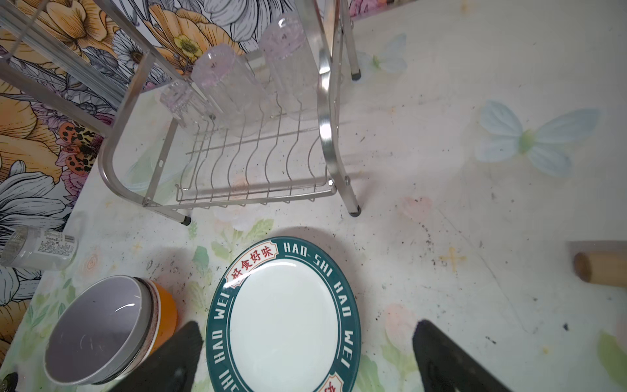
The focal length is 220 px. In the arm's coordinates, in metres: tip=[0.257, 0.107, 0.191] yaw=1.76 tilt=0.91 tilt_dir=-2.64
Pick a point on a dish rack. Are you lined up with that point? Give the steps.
Dish rack: pixel (279, 162)
Spot straight below the gripper: (364, 313)
Error right in the image ≈ -0.119 m
Error up in the image ≈ 0.219 m
Image right, in the arm's axes = (cos(yaw), sin(yaw)) = (cos(1.76), sin(1.76)) = (-0.188, 0.982)
Image up, in the arm's axes = (-sin(yaw), cos(yaw)) = (-0.982, -0.188)
Move = error right * image right + error up * image up = -0.119 * (-0.188, 0.982) + 0.219 * (-0.982, -0.188) = (-0.193, -0.158) m
Target = tip + move = (0.257, 0.107) + (-0.193, -0.158) = (0.064, -0.051) m
Length of the move = sqrt((-0.193)^2 + (-0.158)^2) = 0.249 m
Lined up (within 0.02 m)? 0.249 >= 0.02, so no
